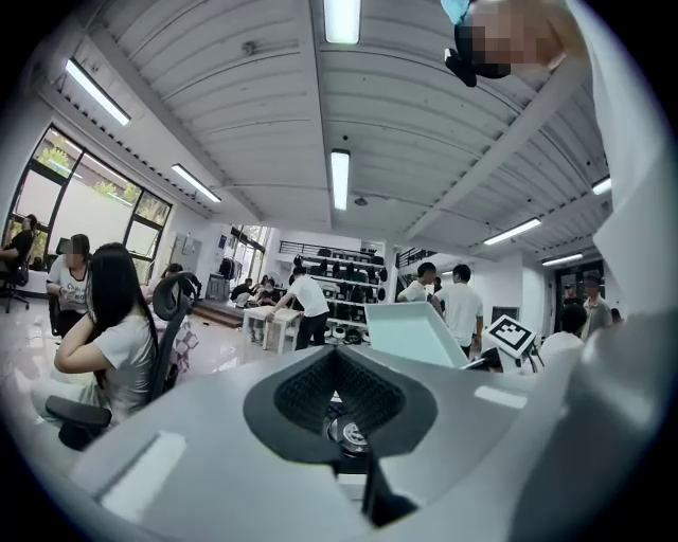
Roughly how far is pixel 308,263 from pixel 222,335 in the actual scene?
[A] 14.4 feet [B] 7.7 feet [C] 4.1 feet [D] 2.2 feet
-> B
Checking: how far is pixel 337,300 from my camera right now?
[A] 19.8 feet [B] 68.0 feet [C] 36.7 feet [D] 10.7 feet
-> D
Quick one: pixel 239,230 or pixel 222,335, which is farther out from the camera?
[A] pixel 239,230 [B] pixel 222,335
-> A
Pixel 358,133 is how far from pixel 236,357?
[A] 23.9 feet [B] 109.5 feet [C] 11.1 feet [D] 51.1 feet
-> C
